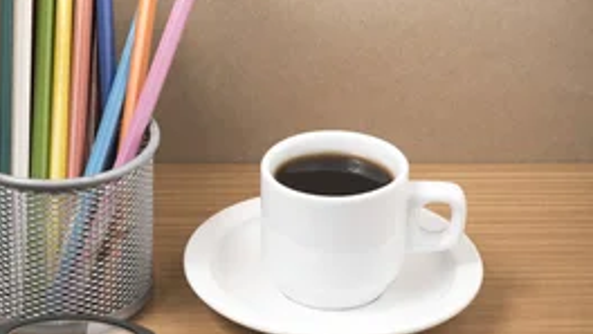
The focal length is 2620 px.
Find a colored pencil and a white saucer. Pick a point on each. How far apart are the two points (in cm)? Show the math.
Colored pencil: at (23, 45), depth ≈ 105.4 cm
White saucer: at (286, 317), depth ≈ 104.6 cm
Difference across the image ≈ 15.1 cm
Depth difference = 105.4 − 104.6 = 0.8 cm
Total distance = √(difference across the image² + depth difference²) = √(15.1² + 0.8²) = 15.1 cm
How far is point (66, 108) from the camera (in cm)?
106.1
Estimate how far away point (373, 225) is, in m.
1.03
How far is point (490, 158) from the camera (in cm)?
119.5
